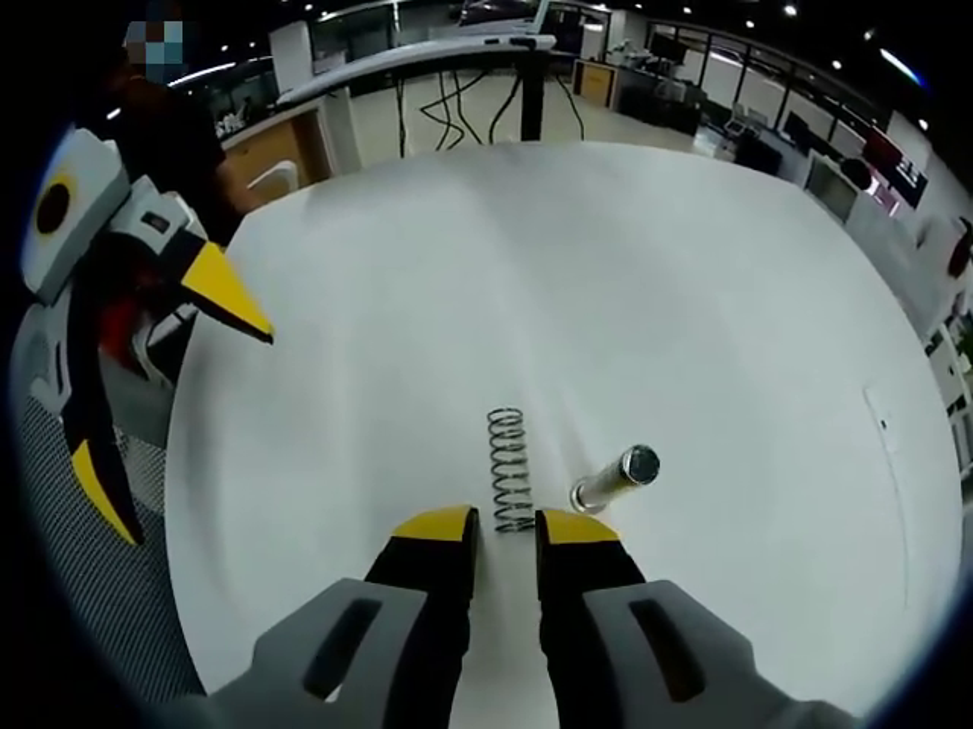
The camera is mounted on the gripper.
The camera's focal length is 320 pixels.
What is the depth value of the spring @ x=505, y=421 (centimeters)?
Somewhere near 14.8 cm.
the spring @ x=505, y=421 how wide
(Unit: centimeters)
Roughly 1.6 cm.
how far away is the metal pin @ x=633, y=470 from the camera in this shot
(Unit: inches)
It's 3.1 in away.
